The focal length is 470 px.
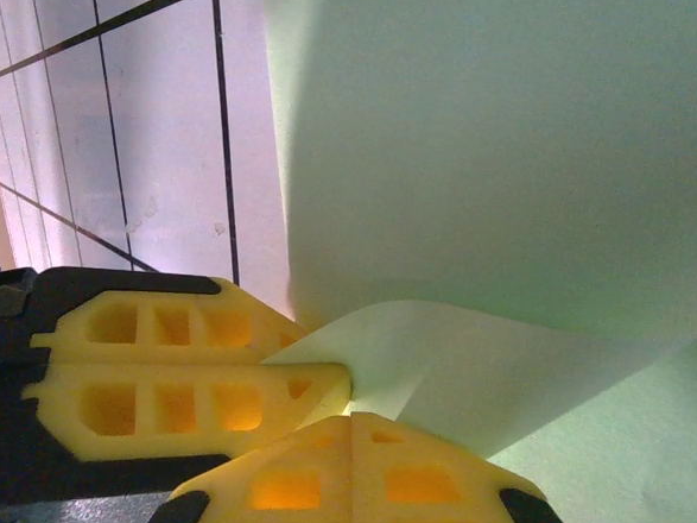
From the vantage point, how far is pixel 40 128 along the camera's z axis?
0.306 m

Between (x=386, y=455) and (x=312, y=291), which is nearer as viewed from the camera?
(x=386, y=455)

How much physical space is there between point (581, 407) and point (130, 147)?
19.1cm

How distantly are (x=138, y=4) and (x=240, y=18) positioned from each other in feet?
0.223

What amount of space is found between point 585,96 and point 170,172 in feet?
0.473

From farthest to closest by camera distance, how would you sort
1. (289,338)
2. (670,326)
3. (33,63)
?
(33,63)
(289,338)
(670,326)

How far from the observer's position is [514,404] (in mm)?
83

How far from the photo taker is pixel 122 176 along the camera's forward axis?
0.209m

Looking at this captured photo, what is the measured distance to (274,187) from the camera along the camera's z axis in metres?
0.124

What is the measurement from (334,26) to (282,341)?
0.070 meters

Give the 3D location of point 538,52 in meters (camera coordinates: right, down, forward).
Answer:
(0.028, -0.030, 0.069)

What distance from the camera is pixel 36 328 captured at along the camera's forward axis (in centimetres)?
9.3

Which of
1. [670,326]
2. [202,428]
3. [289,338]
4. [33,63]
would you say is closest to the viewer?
[670,326]

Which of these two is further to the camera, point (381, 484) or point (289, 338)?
point (289, 338)

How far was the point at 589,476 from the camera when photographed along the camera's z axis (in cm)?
7.6

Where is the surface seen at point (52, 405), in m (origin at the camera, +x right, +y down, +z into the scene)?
(-0.054, 0.026, 0.084)

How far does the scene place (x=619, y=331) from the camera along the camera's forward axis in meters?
0.069

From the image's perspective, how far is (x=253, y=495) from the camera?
6.6cm

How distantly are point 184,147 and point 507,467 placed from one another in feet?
0.444

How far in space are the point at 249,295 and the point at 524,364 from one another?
6.6 cm

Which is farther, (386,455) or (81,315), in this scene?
(81,315)

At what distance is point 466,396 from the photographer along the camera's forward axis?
0.291 feet

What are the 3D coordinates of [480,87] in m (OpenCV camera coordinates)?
(0.021, -0.028, 0.077)
